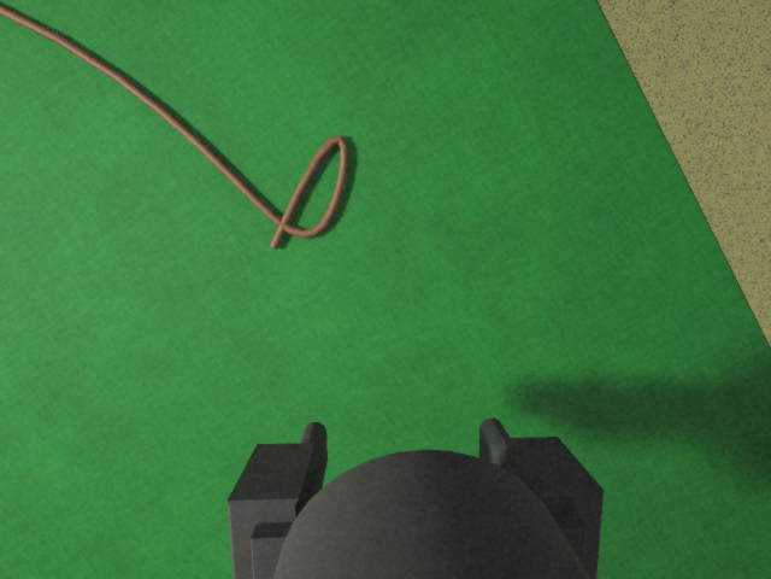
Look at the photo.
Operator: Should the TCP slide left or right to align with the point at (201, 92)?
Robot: Left, judging by the image.
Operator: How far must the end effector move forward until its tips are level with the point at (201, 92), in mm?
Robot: Close to 84 millimeters.
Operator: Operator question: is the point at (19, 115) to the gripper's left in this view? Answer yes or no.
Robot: Yes.
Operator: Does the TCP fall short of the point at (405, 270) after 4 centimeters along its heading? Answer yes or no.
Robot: Yes.
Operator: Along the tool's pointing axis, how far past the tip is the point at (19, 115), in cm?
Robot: 8.8 centimeters ahead.
